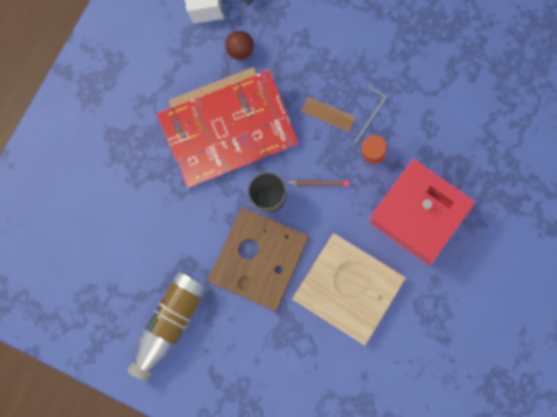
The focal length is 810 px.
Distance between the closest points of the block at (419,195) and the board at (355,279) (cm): 3
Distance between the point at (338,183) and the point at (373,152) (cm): 7
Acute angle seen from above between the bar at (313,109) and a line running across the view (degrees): 25
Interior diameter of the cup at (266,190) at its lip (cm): 5
